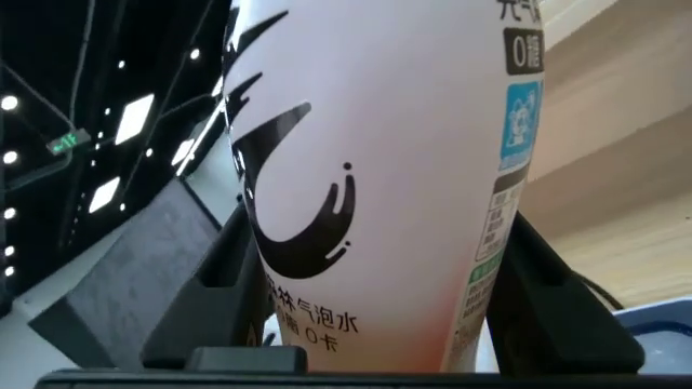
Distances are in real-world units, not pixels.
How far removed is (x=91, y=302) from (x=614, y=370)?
0.961 m

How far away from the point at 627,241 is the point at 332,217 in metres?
0.332

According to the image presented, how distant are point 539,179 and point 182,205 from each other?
0.597m

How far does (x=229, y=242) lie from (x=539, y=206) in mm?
411

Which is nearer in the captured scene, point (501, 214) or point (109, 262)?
point (501, 214)

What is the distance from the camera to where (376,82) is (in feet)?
0.178

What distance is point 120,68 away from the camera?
3121mm

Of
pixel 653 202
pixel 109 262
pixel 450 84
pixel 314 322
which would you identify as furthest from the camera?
pixel 109 262

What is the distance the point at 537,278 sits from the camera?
8.4cm

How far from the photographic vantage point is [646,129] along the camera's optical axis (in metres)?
0.375

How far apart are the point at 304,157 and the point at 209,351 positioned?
3.7 cm

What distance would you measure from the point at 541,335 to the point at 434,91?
0.172 ft

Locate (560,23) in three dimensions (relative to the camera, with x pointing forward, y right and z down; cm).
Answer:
(27.0, 16.5, -13.0)

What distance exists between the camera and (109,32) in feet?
9.177

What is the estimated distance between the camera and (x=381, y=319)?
72mm

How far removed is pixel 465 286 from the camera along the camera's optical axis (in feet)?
0.239

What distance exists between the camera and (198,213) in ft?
2.165

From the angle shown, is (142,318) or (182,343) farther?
(142,318)

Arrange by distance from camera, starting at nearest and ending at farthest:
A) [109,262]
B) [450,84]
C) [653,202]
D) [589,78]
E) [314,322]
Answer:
[450,84] < [314,322] < [653,202] < [589,78] < [109,262]

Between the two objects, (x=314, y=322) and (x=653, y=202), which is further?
(x=653, y=202)

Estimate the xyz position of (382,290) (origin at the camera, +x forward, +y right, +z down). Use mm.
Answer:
(69, 7, 19)

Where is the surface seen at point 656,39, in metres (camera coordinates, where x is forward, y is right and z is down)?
(0.333, 0.293, -0.145)

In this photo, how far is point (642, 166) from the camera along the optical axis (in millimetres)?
339
